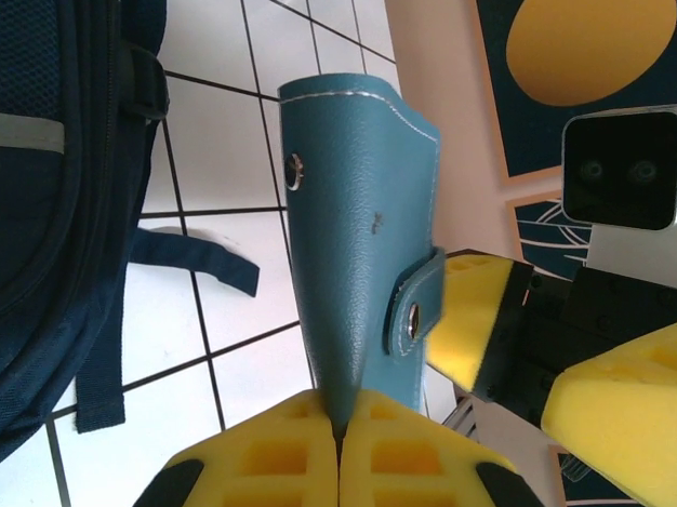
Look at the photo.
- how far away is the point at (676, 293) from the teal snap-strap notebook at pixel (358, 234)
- 0.133 m.
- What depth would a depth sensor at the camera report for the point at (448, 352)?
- 0.169 m.
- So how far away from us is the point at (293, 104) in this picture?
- 0.073 m.
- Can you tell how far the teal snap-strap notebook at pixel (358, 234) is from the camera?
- 0.075 m.
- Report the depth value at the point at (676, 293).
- 0.145 m.
